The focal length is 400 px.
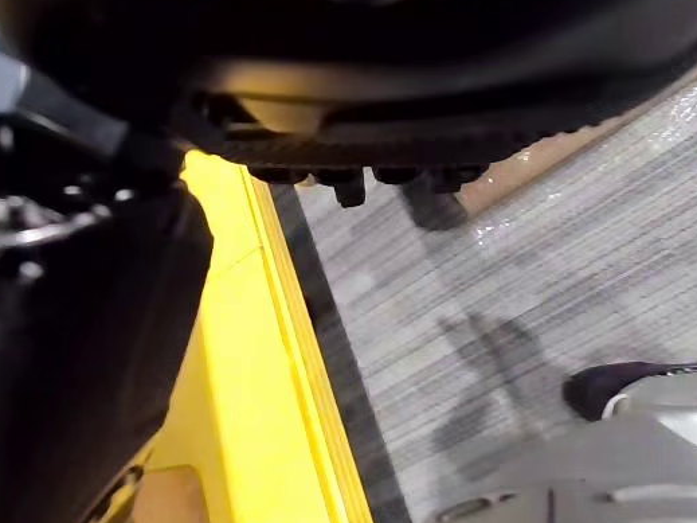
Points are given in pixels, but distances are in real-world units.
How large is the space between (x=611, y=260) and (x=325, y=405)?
0.418 m

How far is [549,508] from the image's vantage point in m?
0.098

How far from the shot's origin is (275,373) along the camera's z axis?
51.2 centimetres

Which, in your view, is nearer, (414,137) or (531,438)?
(414,137)

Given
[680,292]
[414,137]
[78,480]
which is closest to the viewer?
[78,480]

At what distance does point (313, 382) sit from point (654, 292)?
43.8cm

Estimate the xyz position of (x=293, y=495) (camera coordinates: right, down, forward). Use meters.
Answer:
(-0.064, 0.269, 0.468)

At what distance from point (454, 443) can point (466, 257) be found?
26.6 cm

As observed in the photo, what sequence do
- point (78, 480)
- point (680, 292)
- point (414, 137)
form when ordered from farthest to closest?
1. point (680, 292)
2. point (414, 137)
3. point (78, 480)

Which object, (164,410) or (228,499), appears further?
(228,499)

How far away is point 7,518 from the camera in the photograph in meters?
0.040

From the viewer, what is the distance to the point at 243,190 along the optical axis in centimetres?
59.5

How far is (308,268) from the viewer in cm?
75.4

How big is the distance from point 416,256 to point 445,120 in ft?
2.004

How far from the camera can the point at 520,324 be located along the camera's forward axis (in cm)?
57.3

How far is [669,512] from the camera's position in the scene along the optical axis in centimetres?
8.8

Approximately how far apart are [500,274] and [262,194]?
0.378m

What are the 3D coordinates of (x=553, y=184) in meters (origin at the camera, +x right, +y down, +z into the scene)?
(0.298, -0.111, 0.598)

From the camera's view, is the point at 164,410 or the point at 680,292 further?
the point at 680,292

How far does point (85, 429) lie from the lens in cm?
4.7

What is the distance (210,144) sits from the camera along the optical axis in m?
0.064

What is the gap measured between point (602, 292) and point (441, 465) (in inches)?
12.56

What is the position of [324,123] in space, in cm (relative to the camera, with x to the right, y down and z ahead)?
(-0.4, -2.1, 6.1)
